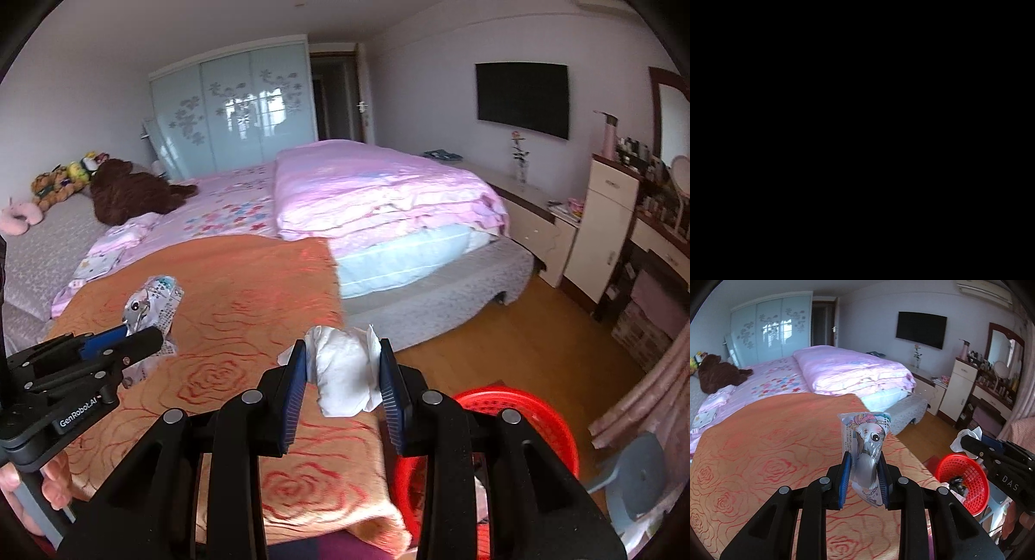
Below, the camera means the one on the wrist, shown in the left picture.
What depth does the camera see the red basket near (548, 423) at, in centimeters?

Roughly 20.5 centimeters from the viewpoint.

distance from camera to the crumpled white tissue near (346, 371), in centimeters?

Somewhere near 10.6 centimeters.

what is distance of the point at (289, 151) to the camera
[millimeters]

1861 millimeters from the camera.

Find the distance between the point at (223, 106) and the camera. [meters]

I'd say 2.698 meters.

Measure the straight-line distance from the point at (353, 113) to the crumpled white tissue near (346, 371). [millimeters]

Around 4160 millimeters.

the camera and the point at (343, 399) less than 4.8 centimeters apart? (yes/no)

no

